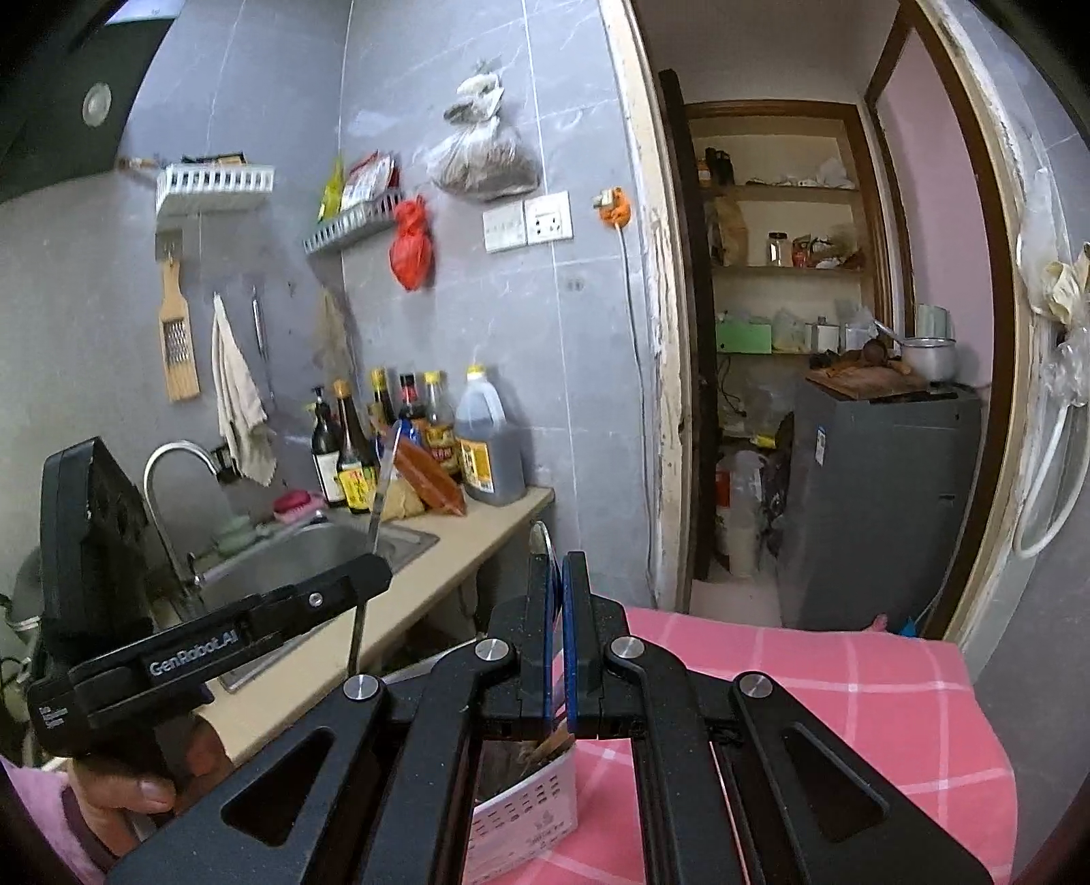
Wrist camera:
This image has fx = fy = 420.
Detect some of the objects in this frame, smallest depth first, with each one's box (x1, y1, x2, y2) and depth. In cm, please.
clear plastic bag: [426, 74, 540, 202]; 55.8 cm
white cloth: [212, 294, 277, 486]; 64.8 cm
white wall basket: [303, 188, 403, 255]; 67.8 cm
red plastic bag: [389, 196, 433, 291]; 70.6 cm
large plastic jug: [454, 364, 526, 506]; 73.1 cm
dark glass bottle: [334, 379, 378, 514]; 75.6 cm
dark glass bottle: [311, 386, 346, 507]; 78.8 cm
gray refrigerator: [777, 379, 982, 631]; 83.1 cm
dark glass bottle: [371, 367, 396, 430]; 84.3 cm
dark glass bottle: [398, 373, 428, 449]; 86.0 cm
clear plastic bag: [836, 300, 877, 353]; 133.4 cm
clear plastic bag: [772, 308, 808, 353]; 157.7 cm

